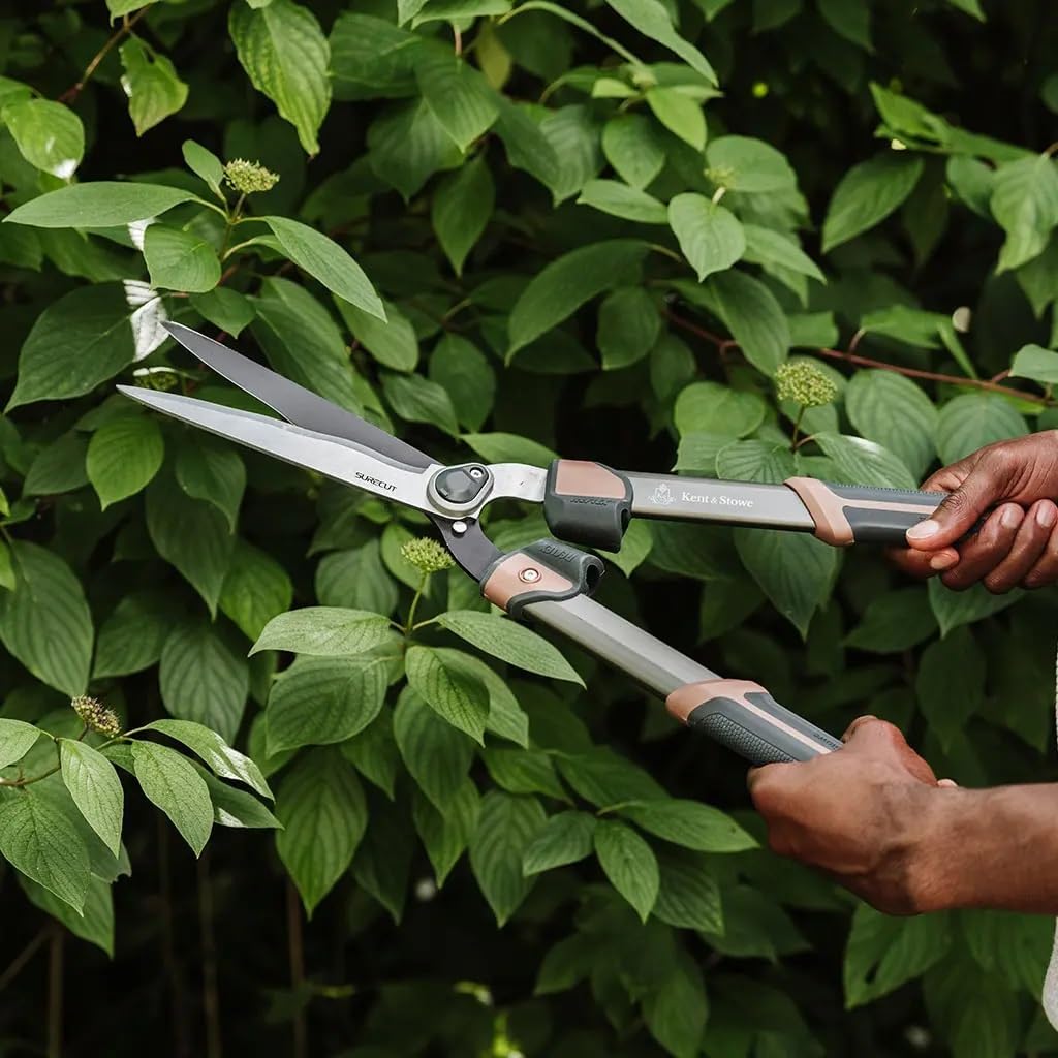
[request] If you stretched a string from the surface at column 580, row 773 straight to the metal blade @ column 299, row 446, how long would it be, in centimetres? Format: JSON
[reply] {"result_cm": 35}
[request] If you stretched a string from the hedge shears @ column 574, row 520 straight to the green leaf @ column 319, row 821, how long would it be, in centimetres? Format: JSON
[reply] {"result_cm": 30}
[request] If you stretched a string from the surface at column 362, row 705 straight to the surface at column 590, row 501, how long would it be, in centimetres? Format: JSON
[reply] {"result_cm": 21}
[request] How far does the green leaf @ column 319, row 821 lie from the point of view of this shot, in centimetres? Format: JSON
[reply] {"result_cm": 158}
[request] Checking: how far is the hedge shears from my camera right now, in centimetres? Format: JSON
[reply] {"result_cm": 142}
